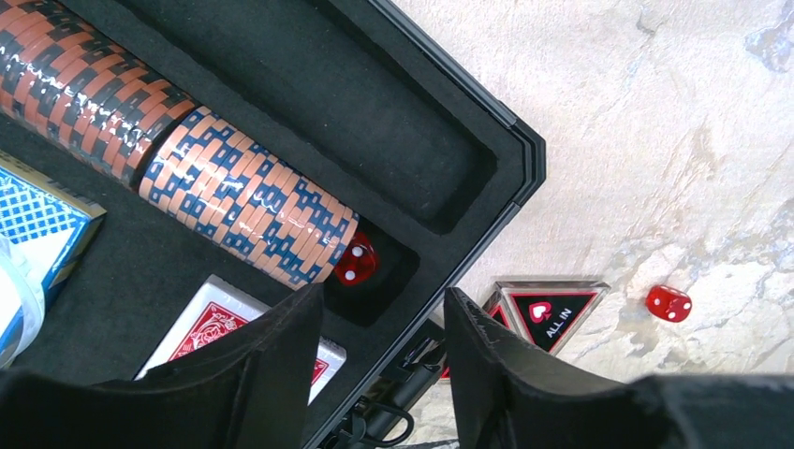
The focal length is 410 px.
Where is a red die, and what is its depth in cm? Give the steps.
Position in the image: (669, 303)
Edges: (663, 319), (674, 289)
Size in the image = √((674 − 663)² + (319 − 289)²) = 32 px
True size ≈ 2.0 cm
Depth = focal length × true size / size in the image = 410 × 2.0 / 32 = 25.6 cm
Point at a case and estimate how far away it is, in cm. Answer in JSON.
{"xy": [321, 72], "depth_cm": 16.2}
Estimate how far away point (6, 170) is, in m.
0.13
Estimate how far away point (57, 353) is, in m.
0.16
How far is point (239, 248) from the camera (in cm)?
14.1
